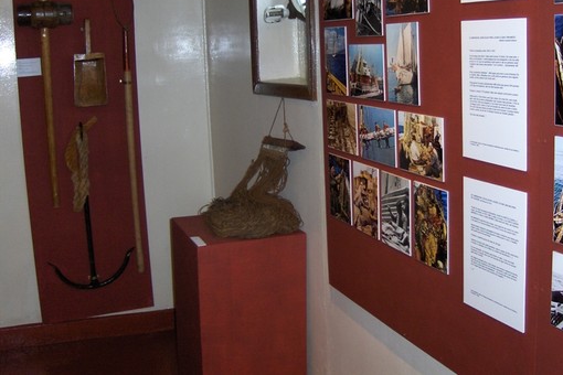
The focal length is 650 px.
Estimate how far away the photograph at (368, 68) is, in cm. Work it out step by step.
Opposite edges: (365, 44), (366, 98)
True size ≈ 15.7 cm
Size in the image = √((366 - 365)² + (98 - 44)²) = 54 px
Distance = focal length · true size / size in the image = 650 · 15.7 / 54 = 189.0 cm
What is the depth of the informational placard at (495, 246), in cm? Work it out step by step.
Opposite edges: (494, 184), (494, 319)
True size ≈ 29.4 cm
Size in the image = 319 - 184 = 135 px
Distance = focal length · true size / size in the image = 650 · 29.4 / 135 = 141.6 cm
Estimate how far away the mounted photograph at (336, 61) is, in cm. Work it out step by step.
Opposite edges: (335, 26), (336, 94)
True size ≈ 21.6 cm
Size in the image = √((336 - 335)² + (94 - 26)²) = 68 px
Distance = focal length · true size / size in the image = 650 · 21.6 / 68 = 206.5 cm
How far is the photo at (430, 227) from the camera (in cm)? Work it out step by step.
Opposite edges: (431, 187), (430, 266)
True size ≈ 20.0 cm
Size in the image = √((431 - 430)² + (266 - 187)²) = 79 px
Distance = focal length · true size / size in the image = 650 · 20.0 / 79 = 164.6 cm
